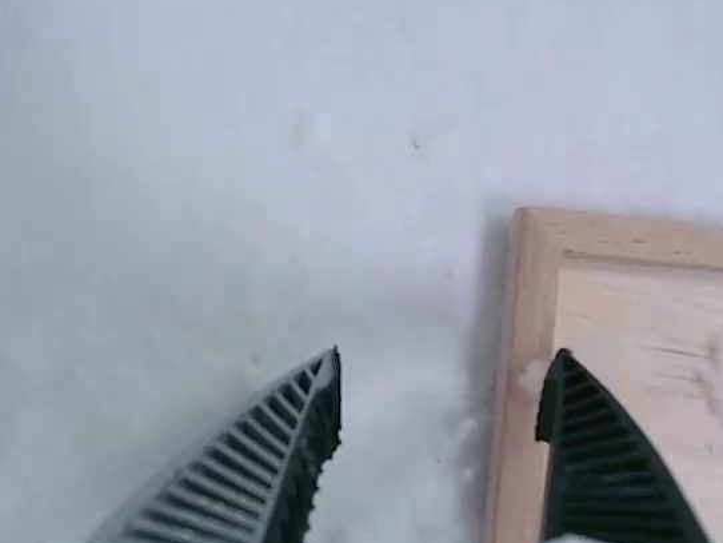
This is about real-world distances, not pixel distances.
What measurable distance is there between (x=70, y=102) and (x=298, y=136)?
0.050m

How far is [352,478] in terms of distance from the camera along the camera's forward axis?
0.450 ft

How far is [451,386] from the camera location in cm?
13.8

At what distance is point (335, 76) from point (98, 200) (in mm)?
59

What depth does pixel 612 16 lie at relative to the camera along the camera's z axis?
0.459 ft

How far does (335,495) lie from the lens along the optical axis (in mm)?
137

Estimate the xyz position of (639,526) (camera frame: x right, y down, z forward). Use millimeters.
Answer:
(39, 36, 87)

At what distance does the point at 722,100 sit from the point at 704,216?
0.090ft

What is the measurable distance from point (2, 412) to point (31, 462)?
12 millimetres

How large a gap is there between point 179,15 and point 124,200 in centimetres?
4.3

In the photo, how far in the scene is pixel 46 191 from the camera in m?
0.133

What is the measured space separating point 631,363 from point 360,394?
62 mm

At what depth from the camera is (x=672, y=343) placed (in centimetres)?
14.0

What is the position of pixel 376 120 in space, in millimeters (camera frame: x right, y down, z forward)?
(3, -34, 137)

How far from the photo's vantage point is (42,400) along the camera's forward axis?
0.437 ft

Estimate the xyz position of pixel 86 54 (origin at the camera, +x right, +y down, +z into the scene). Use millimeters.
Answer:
(-61, -48, 133)

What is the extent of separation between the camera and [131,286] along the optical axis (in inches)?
5.27

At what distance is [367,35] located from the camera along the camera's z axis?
137mm
